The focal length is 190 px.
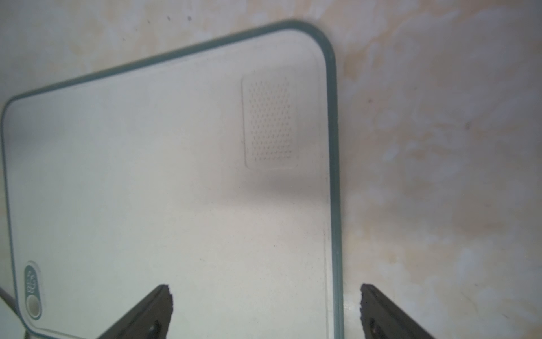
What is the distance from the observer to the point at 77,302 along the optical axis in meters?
0.22

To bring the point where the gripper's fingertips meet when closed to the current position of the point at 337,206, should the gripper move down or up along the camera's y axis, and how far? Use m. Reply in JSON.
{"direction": "up", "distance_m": 0.028}

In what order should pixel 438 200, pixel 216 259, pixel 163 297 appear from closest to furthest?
pixel 163 297, pixel 438 200, pixel 216 259

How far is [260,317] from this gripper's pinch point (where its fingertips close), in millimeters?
91

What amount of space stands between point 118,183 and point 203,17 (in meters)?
0.17

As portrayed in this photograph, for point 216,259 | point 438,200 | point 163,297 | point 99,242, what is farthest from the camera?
point 99,242

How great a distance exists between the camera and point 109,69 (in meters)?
0.19

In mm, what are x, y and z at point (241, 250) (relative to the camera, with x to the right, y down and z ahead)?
(-23, 61, 162)

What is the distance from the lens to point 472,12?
4.68 inches

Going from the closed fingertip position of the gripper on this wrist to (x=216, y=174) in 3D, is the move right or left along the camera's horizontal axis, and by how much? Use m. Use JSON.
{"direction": "left", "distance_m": 0.045}

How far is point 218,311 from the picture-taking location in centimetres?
17.1

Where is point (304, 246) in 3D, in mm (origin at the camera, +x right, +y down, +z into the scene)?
(29, 54, 149)

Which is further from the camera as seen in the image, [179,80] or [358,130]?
[179,80]

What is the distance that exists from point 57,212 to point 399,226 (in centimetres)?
35.0

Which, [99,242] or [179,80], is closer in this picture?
[179,80]

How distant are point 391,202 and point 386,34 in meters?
0.11

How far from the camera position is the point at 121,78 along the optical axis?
188mm

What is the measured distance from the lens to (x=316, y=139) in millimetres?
142

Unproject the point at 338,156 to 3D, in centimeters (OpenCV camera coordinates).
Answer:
(5.2, -1.1, 14.2)

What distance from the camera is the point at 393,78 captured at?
0.13 meters

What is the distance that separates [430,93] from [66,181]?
0.35m

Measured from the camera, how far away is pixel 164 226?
181mm

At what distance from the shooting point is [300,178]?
147 mm

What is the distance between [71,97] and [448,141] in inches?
13.72

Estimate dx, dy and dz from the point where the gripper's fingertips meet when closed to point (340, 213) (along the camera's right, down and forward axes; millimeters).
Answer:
(54, -22, 48)

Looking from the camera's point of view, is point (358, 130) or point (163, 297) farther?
point (358, 130)

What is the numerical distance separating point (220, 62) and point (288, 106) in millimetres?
70
